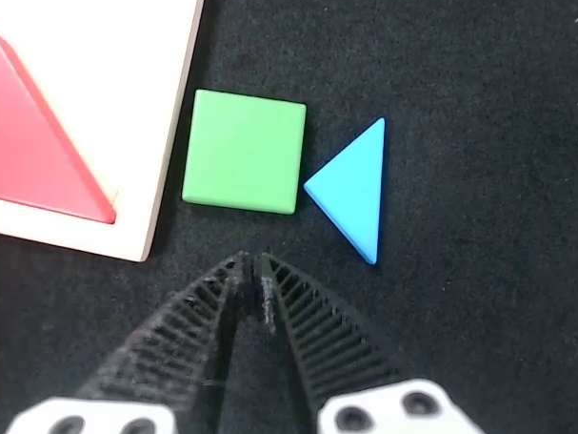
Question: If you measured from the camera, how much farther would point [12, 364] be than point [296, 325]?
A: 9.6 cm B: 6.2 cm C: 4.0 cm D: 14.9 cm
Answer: C

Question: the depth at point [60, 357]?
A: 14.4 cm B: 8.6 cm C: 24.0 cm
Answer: A

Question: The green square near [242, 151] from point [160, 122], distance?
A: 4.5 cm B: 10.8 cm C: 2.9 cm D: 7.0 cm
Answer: C

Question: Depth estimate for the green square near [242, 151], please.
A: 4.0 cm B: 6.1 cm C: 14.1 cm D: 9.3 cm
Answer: C

